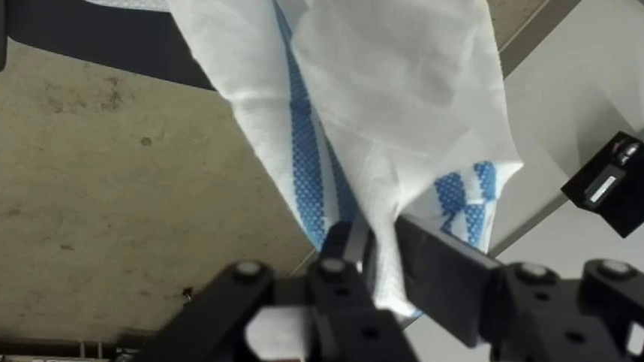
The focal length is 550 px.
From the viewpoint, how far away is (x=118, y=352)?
279.0 cm

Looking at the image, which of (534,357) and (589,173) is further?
(589,173)

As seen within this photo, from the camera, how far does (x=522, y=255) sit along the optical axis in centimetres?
166.8

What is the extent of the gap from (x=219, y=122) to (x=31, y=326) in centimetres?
145.3

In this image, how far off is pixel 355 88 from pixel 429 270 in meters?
0.053

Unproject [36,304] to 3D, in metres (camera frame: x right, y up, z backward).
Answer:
(-1.246, -0.540, -2.311)

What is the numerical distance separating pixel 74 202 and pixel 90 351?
3.854 ft

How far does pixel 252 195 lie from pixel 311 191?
2.005 meters

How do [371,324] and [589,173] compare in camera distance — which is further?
[589,173]

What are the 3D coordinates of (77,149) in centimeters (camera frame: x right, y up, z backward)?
(-78.9, 10.1, -172.1)

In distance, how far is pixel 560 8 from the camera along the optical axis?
69.67 inches

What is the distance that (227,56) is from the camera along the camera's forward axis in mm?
162

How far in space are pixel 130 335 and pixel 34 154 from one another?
4.541ft

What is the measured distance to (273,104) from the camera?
0.164 metres

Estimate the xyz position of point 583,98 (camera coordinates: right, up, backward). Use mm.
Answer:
(736, 235, -1622)

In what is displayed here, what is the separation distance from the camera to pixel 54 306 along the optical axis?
236.3cm

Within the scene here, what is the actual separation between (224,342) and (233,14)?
0.099m

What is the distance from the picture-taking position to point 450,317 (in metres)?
0.122

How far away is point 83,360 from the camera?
2651 mm

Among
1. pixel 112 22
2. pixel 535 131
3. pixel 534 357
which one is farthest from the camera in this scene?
pixel 535 131

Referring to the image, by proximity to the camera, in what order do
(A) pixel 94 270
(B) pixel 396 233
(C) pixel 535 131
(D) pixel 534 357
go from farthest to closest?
(A) pixel 94 270
(C) pixel 535 131
(B) pixel 396 233
(D) pixel 534 357

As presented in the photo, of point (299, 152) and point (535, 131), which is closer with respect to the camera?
point (299, 152)

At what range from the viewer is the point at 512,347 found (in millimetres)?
103
